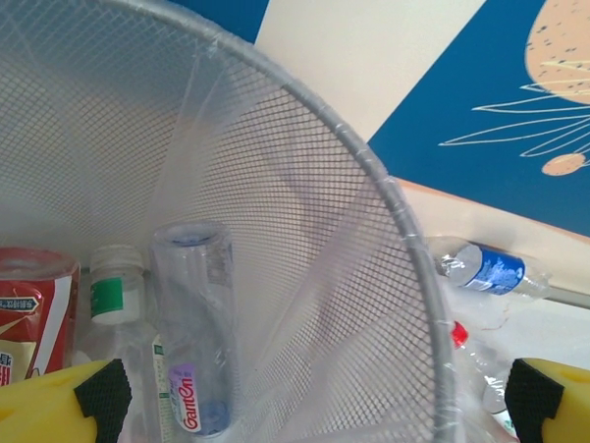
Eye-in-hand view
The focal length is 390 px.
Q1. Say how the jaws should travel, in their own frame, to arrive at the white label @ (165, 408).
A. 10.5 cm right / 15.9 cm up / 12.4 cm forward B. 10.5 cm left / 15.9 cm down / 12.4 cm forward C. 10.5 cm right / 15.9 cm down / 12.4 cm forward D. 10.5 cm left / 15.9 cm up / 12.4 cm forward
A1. B. 10.5 cm left / 15.9 cm down / 12.4 cm forward

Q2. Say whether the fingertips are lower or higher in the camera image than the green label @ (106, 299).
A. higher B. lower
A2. B. lower

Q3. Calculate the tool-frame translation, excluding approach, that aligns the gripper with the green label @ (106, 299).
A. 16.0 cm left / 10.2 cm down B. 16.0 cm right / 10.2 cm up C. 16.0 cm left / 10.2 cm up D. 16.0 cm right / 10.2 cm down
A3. A. 16.0 cm left / 10.2 cm down

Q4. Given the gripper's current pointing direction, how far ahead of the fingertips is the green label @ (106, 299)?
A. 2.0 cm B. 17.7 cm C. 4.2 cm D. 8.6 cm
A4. B. 17.7 cm

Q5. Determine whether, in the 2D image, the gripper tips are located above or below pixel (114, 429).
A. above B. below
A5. A. above

